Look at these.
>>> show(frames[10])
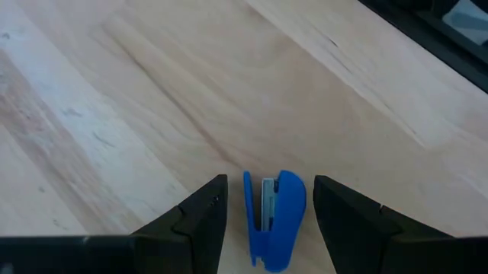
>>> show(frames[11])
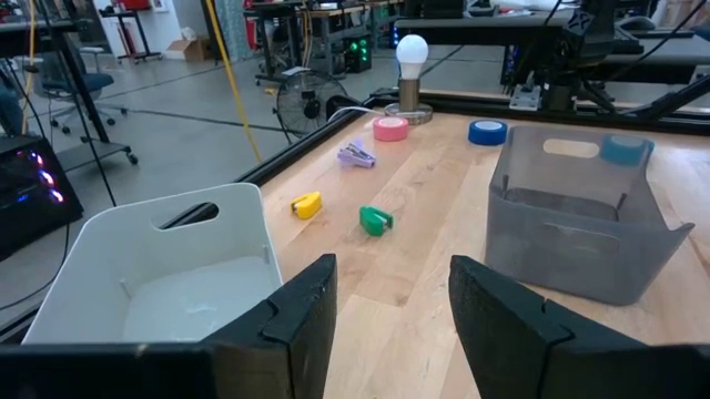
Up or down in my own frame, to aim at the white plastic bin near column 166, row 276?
down
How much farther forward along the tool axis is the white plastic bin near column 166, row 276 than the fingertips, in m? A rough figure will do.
0.20
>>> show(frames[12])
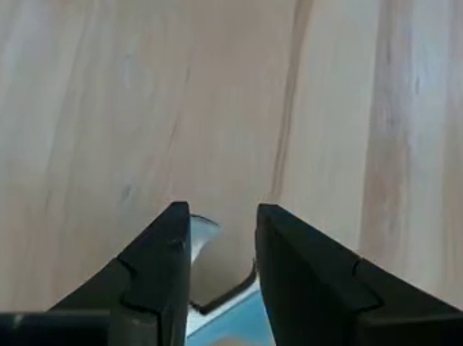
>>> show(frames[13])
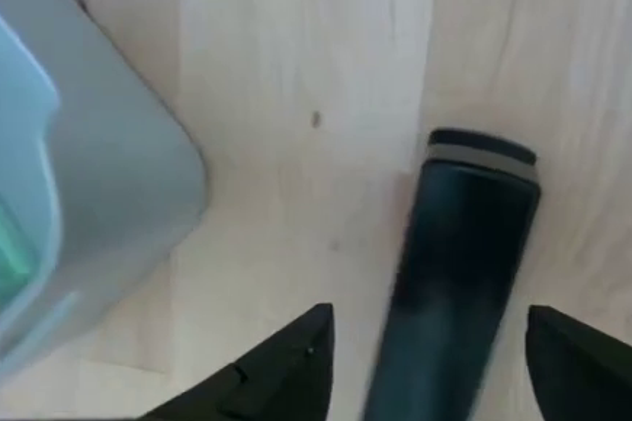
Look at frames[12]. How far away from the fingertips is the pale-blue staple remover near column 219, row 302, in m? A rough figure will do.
0.06
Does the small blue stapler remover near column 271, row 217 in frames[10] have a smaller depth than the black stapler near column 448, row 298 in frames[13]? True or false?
true
